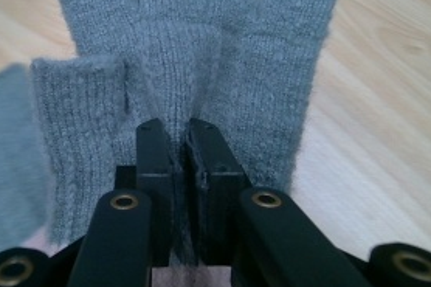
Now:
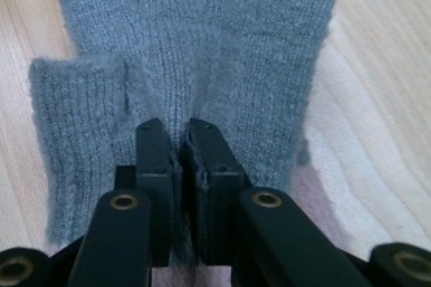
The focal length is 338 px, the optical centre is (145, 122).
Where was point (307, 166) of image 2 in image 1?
hidden
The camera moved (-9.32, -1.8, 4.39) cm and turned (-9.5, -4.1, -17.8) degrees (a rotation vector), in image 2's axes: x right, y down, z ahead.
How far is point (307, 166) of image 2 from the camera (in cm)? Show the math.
Same point in image 1: hidden, so can't triangulate
Estimated depth ≈ 15.5 cm
